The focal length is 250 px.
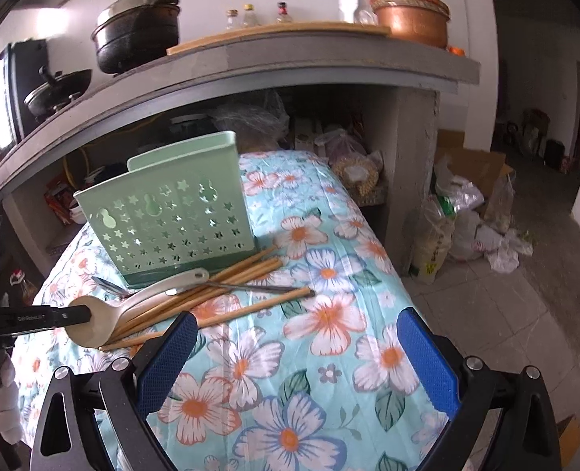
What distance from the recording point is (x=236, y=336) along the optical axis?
0.684 ft

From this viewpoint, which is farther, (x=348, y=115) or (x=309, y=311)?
(x=348, y=115)

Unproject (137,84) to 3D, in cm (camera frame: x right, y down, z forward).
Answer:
(-31.9, -31.8, 36.7)

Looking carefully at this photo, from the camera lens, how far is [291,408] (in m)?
0.150

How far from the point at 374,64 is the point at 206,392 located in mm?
593

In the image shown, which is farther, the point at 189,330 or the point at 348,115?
the point at 348,115

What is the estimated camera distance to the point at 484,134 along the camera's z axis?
1062mm

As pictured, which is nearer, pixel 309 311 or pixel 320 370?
pixel 320 370

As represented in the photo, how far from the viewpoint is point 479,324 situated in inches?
25.53

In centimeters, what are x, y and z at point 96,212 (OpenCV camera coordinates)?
(-20.8, -2.7, 20.4)

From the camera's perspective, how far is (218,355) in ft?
0.633

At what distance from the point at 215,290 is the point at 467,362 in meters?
0.239

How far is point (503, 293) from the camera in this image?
2.339 feet

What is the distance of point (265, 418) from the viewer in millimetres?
144

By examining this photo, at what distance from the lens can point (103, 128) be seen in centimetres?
43.9

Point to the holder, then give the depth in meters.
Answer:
[169,224], 0.236 meters

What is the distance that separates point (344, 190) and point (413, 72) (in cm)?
35.9

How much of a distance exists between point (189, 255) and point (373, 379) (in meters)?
0.228
